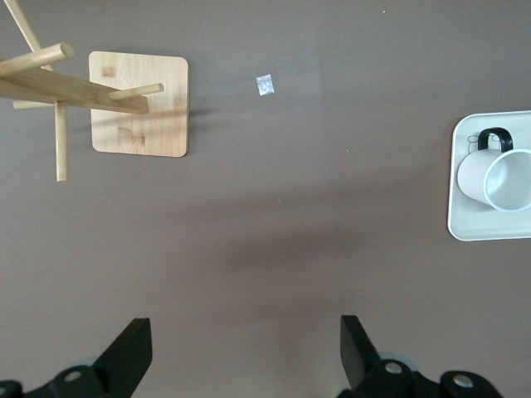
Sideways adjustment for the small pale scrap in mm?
right: 3 mm

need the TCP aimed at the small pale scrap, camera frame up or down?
up

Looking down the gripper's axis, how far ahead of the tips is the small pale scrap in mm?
379 mm

